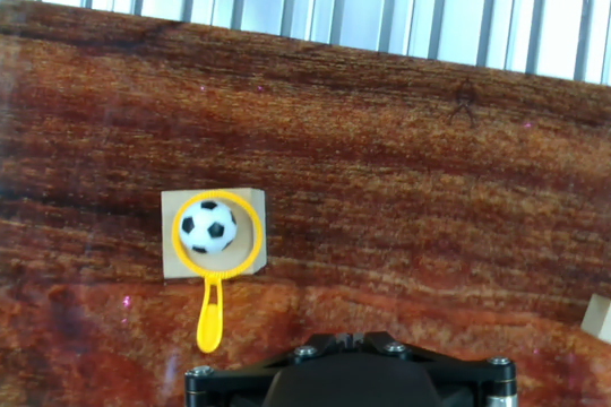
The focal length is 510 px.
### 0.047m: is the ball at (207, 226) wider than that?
No

